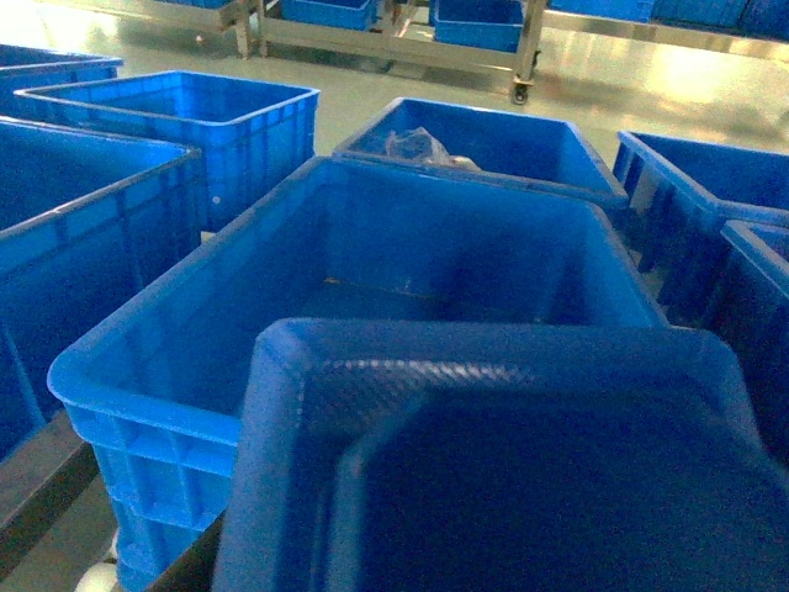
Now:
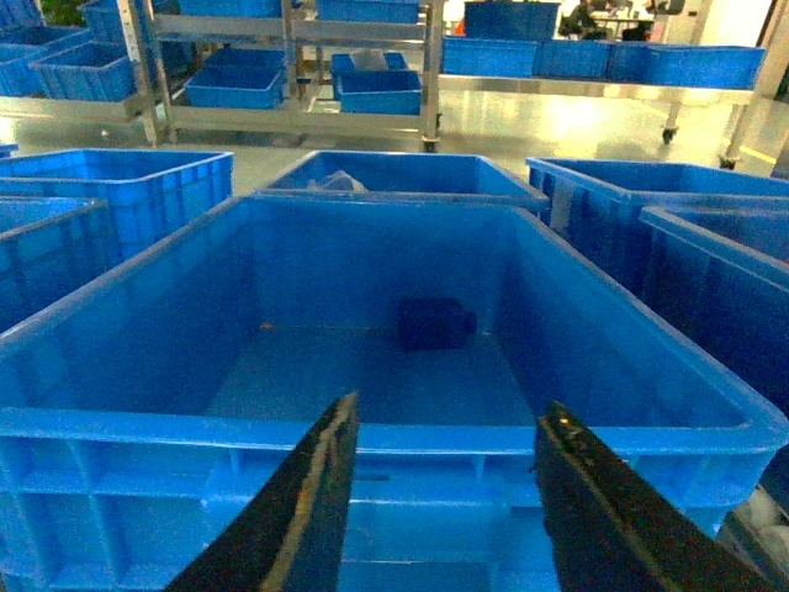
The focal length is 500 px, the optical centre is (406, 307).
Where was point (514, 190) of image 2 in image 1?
[594, 180]
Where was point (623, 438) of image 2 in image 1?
hidden
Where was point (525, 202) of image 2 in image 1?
[602, 198]
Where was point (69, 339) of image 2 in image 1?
[167, 314]
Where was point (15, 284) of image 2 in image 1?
[121, 229]
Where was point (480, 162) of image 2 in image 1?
[567, 130]
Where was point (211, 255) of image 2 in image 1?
[289, 221]
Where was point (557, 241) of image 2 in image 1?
[622, 257]
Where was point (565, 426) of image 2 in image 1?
on the gripper
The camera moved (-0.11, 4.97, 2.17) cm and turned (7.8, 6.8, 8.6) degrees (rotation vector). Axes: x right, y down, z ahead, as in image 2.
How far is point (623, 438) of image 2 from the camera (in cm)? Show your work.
Match in image 1: hidden, so can't triangulate
Depth: about 17.4 cm
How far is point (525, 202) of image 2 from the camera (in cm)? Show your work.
Match in image 1: (602, 198)
Lens distortion: small
With the camera's turn undone = (602, 198) rotated by (-7.8, -6.8, -8.6) degrees = (521, 248)
Parallax in y = 248 - 202 = 46 px
Pixels from centre = 248 - 307 = -59 px
Depth = (focal length * move down - pixels from centre * move ahead) / parallax = (500 * 4.97 - (-59) * 2.17) / 46 = (2485 - (-128.03)) / 46 = 2613.03 / 46 = 56.8 cm
